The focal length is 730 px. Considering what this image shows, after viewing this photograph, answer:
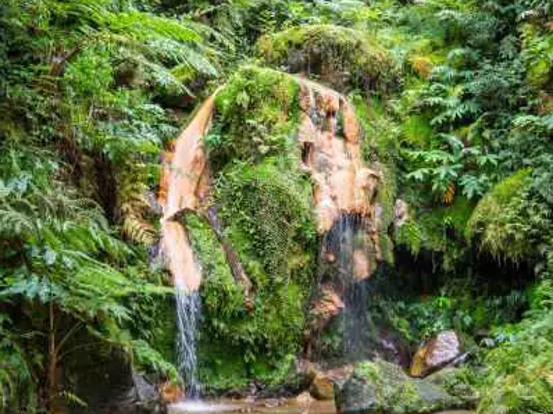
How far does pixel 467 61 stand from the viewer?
1514 cm

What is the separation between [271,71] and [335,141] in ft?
5.69

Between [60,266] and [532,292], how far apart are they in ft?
26.1

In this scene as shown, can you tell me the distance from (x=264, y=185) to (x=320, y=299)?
209cm

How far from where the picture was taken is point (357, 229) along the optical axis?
12599 mm

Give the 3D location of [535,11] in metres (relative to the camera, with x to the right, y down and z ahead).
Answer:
(5.09, -3.83, 14.36)

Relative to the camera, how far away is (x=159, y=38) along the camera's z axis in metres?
9.21

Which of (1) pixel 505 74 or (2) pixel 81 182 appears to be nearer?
(2) pixel 81 182

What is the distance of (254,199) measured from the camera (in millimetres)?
12126

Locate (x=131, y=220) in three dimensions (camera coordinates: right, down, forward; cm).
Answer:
(-217, 20, 1094)

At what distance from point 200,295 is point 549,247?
546 cm

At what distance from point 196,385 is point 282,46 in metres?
7.82

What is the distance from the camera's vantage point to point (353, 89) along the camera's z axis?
598 inches

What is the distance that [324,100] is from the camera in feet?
44.6

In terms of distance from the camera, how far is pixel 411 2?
21385 mm

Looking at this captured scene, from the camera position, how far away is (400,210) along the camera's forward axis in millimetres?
13564

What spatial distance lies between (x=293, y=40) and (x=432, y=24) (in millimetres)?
3389

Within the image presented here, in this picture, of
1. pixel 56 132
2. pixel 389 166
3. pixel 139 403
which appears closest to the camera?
pixel 139 403

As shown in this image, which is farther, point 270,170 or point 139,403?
point 270,170

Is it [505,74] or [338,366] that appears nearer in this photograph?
[338,366]

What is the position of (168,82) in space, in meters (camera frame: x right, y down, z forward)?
(-1.49, -1.72, 10.18)

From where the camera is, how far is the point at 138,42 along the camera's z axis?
8809mm

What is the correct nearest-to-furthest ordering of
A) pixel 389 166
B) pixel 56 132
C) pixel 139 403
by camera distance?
pixel 139 403 → pixel 56 132 → pixel 389 166
